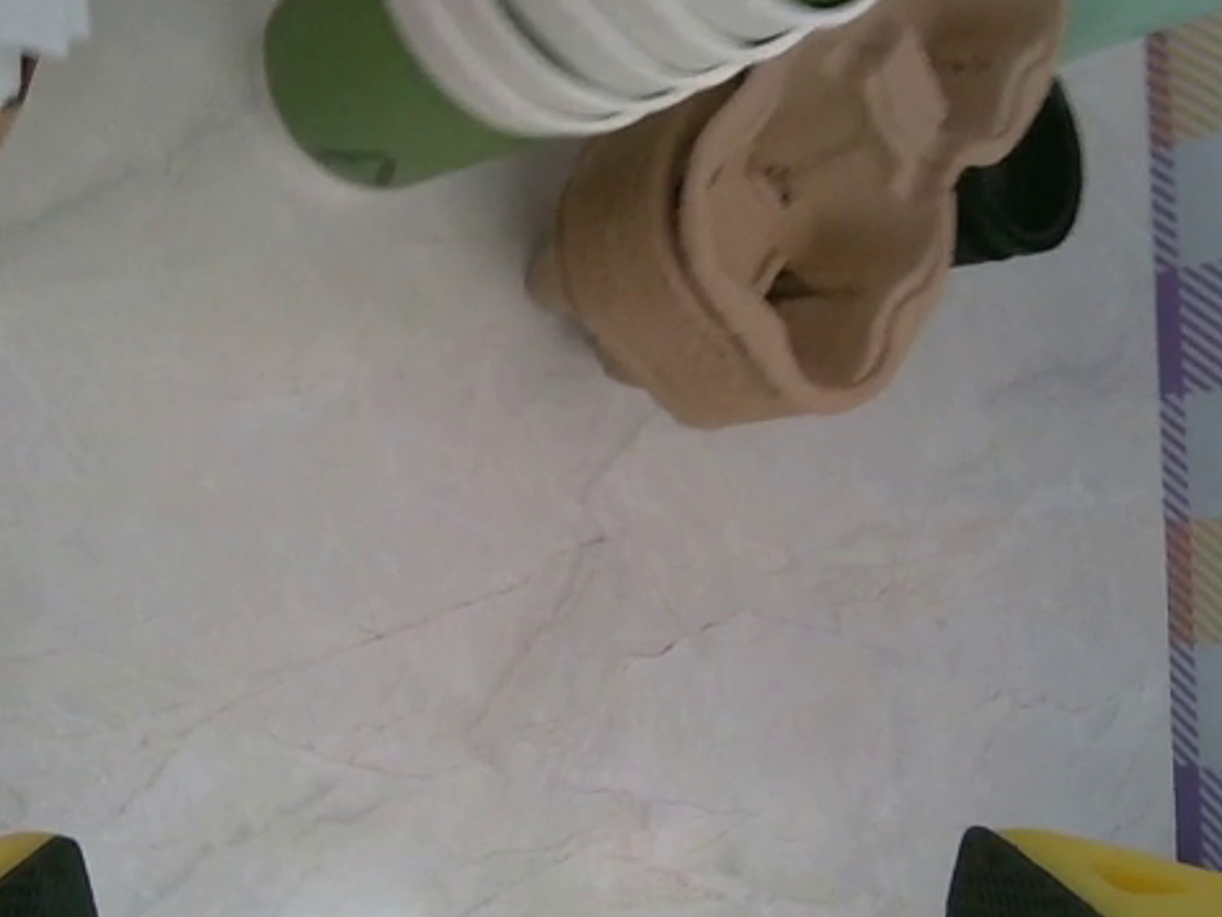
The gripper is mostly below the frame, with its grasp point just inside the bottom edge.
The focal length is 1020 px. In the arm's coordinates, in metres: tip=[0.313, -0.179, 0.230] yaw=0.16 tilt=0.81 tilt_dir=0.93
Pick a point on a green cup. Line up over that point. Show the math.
Green cup: at (352, 91)
Spot straight below the gripper: (24, 691)
Offset right in the picture ≈ 0.059 m
Offset up in the picture ≈ 0.152 m
Picture right, in the arm's axes = (cos(yaw), sin(yaw)) = (cos(0.16), sin(0.16)) = (0.987, 0.159)
Picture up, in the arm's axes = (-sin(yaw), cos(yaw)) = (-0.159, 0.987)
Move = offset right · picture right + offset up · picture up = 0.059 · (0.987, 0.159) + 0.152 · (-0.159, 0.987) = (0.034, 0.159) m
Goal = tip + move = (0.313, -0.179) + (0.034, 0.159) = (0.347, -0.020) m
Distance to move = √(0.034² + 0.159²) = 0.163 m
Lined up already (within 0.02 m)? 0.163 ≥ 0.02, so no
